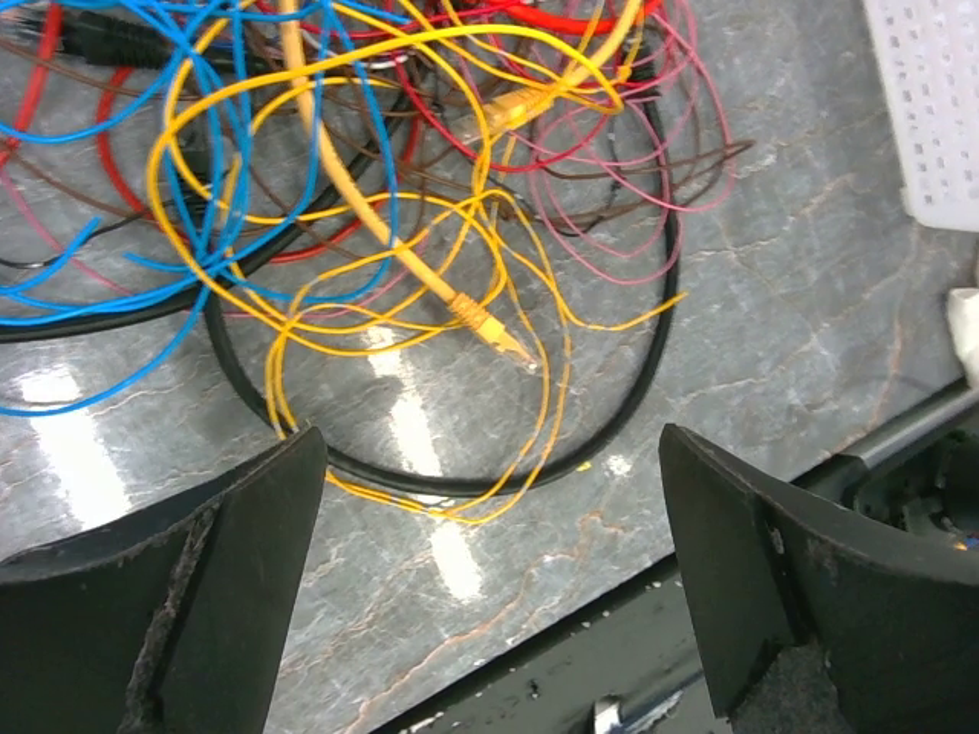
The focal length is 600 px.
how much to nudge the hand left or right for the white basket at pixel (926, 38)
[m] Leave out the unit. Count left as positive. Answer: -0.233
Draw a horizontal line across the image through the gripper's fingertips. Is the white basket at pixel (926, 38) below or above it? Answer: above
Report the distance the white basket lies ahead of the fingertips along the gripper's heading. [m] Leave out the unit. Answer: 0.260
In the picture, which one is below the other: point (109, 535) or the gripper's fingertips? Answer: point (109, 535)
